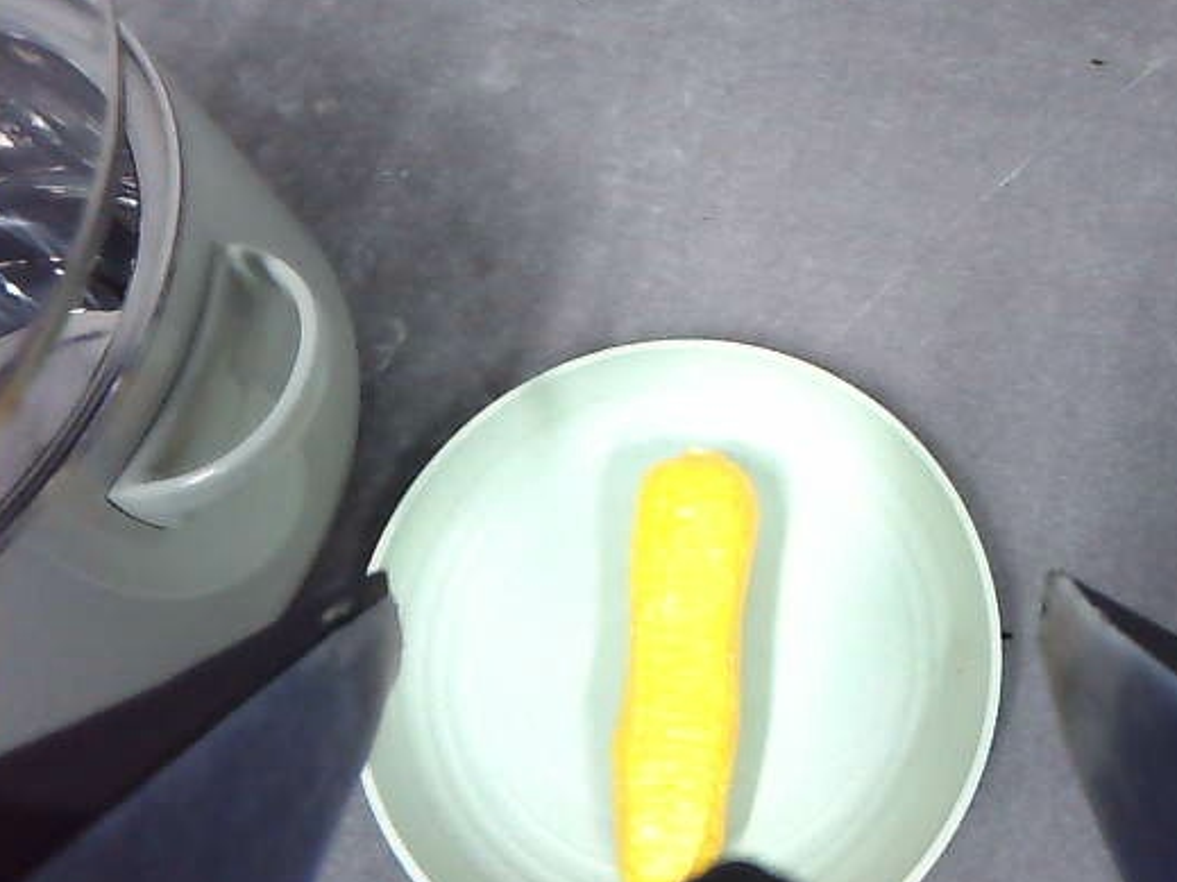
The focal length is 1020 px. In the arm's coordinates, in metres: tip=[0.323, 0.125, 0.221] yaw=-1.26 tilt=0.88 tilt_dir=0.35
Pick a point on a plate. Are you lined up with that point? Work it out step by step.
Plate: at (885, 540)
Where the gripper would land if lowered vertically: (742, 809)
Error right in the image ≈ 0.048 m
Error up in the image ≈ 0.082 m
Image right, in the arm's axes = (cos(yaw), sin(yaw)) = (cos(-1.26), sin(-1.26)) = (0.306, -0.952)
Image up, in the arm's axes = (-sin(yaw), cos(yaw)) = (0.952, 0.306)
Move = error right × image right + error up × image up = 0.048 × (0.306, -0.952) + 0.082 × (0.952, 0.306) = (0.093, -0.021) m
Target = tip + move = (0.323, 0.125) + (0.093, -0.021) = (0.416, 0.104) m
Distance to move = √(0.093² + (-0.021)²) = 0.095 m
Lined up (within 0.02 m)? 0.095 ≥ 0.02, so no
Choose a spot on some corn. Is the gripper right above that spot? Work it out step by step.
Corn: at (683, 656)
Where the gripper would land if lowered vertically: (742, 809)
Error right in the image ≈ -0.017 m
Error up in the image ≈ 0.037 m
Image right, in the arm's axes = (cos(yaw), sin(yaw)) = (cos(-1.26), sin(-1.26)) = (0.306, -0.952)
Image up, in the arm's axes = (-sin(yaw), cos(yaw)) = (0.952, 0.306)
Move = error right × image right + error up × image up = -0.017 × (0.306, -0.952) + 0.037 × (0.952, 0.306) = (0.030, 0.028) m
Target = tip + move = (0.323, 0.125) + (0.030, 0.028) = (0.353, 0.153) m
Distance to move = √(0.030² + 0.028²) = 0.041 m
Lined up (within 0.02 m)? 0.041 ≥ 0.02, so no
